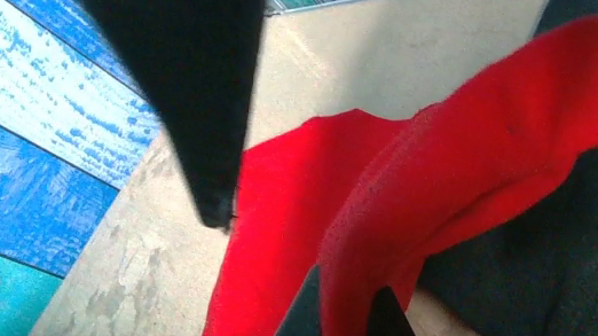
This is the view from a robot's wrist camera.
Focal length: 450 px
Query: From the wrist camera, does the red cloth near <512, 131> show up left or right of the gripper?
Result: Right
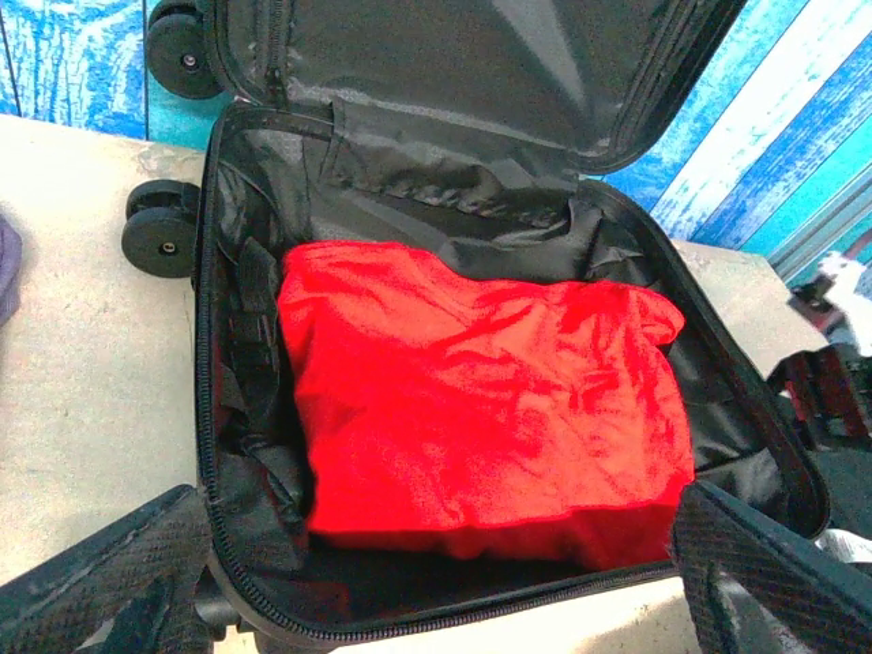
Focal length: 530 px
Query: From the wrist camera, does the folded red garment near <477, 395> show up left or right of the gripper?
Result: Right
